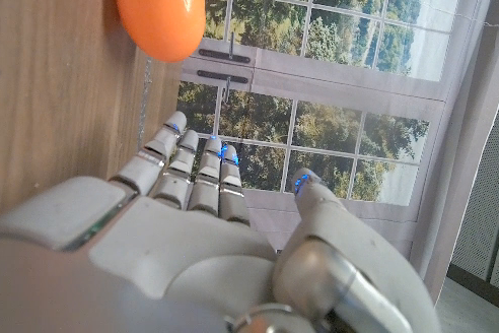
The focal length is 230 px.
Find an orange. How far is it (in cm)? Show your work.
Location: (159, 10)
Edges: (120, 15), (205, 15)
Size in pixels = 205 − 120 = 85 px
True size ≈ 7.0 cm
Distance from the camera = focal length × true size / size in pixels = 230 × 7.0 / 85 = 18.9 cm
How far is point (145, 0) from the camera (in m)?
0.18
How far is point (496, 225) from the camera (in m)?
1.13
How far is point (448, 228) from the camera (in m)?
0.70
